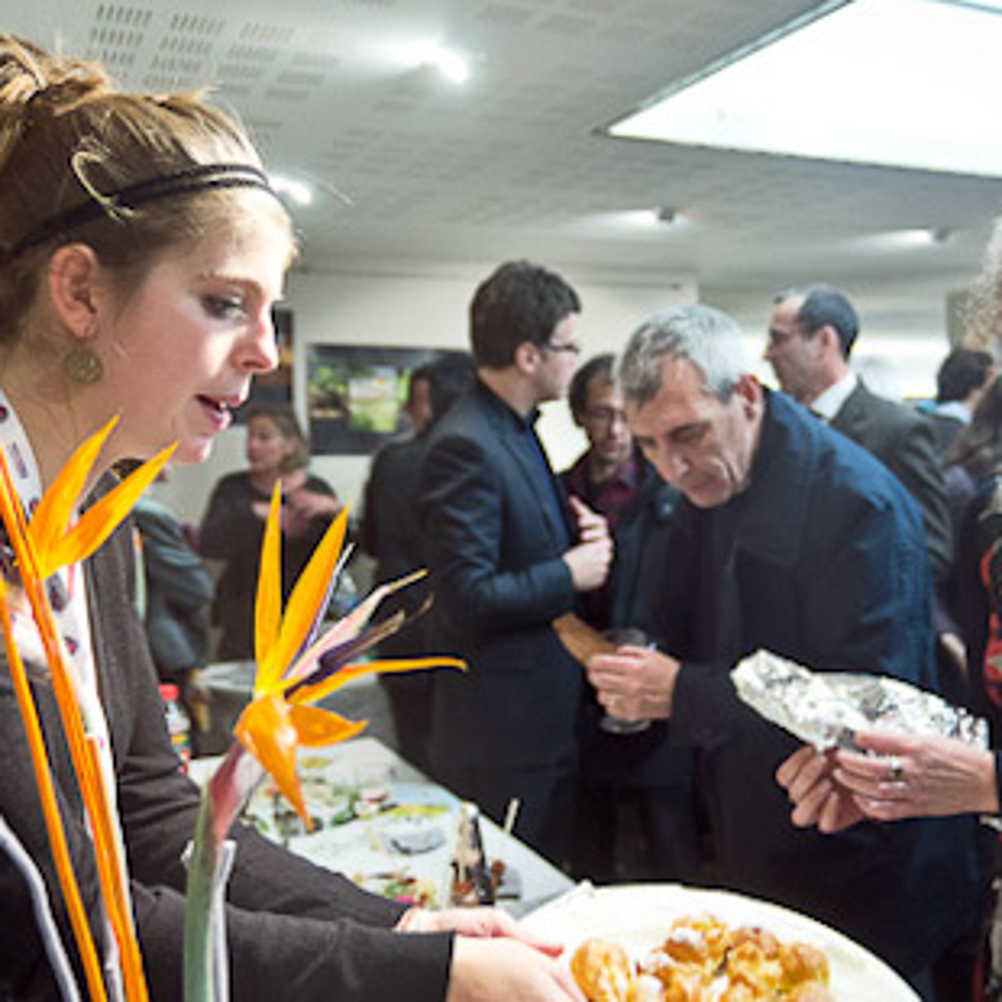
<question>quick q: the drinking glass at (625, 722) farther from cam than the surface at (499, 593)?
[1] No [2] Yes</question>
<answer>1</answer>
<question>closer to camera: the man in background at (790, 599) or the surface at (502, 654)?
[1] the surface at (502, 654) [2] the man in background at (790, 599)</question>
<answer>2</answer>
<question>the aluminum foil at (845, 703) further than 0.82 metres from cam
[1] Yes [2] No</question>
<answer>1</answer>
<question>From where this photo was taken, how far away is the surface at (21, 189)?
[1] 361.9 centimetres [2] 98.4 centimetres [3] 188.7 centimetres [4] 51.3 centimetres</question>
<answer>2</answer>
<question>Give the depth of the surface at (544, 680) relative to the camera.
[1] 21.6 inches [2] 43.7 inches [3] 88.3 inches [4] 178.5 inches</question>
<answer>3</answer>
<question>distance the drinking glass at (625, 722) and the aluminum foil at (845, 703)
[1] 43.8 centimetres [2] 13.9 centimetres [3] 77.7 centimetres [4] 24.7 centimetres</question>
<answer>1</answer>
